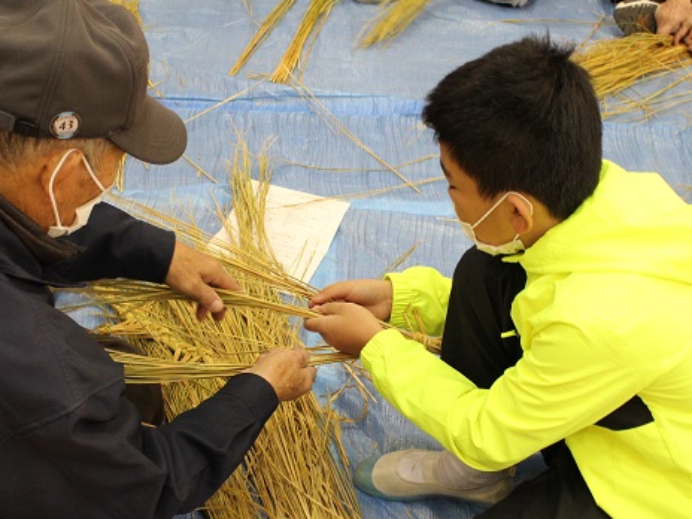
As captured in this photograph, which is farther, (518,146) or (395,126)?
(395,126)

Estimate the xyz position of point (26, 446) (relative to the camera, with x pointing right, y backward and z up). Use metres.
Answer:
(-0.36, -1.06, -0.21)

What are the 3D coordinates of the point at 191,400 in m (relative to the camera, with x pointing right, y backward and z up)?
(-0.29, -1.77, -0.27)

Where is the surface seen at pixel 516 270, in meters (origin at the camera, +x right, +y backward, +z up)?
(0.27, -1.51, -0.02)

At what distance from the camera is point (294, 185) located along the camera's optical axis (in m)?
2.36

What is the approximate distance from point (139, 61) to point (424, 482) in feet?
3.04

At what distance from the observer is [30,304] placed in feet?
3.52

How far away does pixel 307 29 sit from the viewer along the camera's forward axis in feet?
9.30

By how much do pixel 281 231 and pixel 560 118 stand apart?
3.54ft

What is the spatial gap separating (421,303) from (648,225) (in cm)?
54

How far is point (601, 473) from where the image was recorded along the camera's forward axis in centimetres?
148

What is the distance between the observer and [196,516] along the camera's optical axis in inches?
66.2

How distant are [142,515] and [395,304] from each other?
2.26 ft

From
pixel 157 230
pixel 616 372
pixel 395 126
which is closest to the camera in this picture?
pixel 616 372

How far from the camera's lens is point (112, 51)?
3.55 feet

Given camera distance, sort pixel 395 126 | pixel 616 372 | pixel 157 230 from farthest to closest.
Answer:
pixel 395 126
pixel 157 230
pixel 616 372

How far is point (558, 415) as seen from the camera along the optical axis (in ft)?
4.29

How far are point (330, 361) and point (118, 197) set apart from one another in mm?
816

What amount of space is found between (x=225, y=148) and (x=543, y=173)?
1.32 metres

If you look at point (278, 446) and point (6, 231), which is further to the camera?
point (278, 446)

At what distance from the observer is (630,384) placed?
1.27 m

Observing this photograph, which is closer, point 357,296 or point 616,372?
point 616,372

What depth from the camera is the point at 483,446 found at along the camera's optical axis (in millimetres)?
1383
